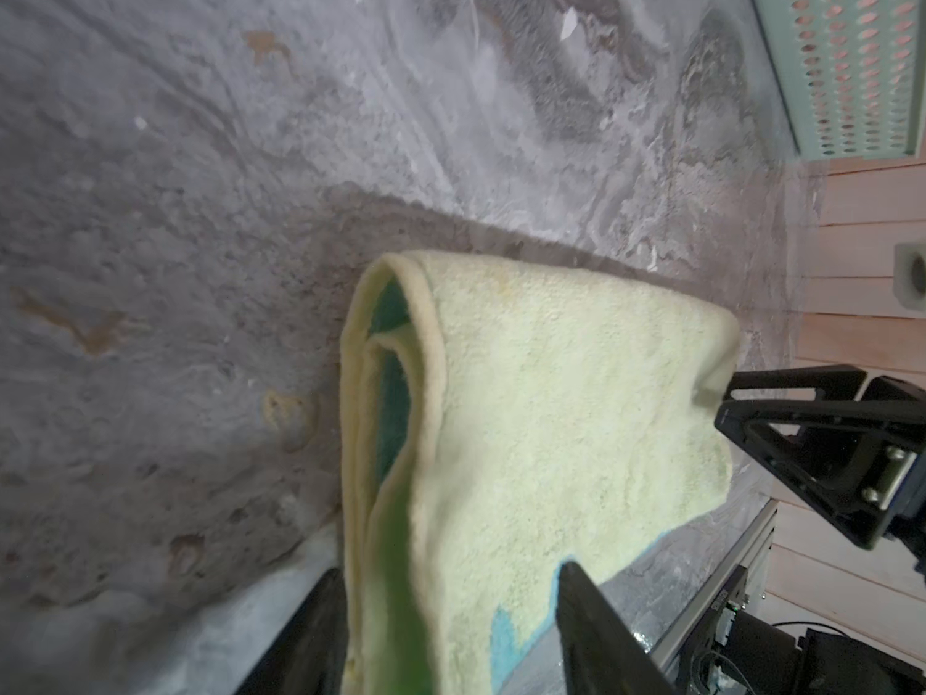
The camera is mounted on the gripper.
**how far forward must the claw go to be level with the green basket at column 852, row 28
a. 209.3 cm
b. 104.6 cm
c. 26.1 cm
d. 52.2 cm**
c. 26.1 cm

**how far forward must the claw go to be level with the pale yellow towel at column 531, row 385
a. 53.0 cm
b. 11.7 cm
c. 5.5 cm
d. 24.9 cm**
c. 5.5 cm

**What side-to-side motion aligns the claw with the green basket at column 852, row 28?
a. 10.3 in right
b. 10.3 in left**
a. 10.3 in right

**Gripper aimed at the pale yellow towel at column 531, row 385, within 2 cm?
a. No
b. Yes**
a. No

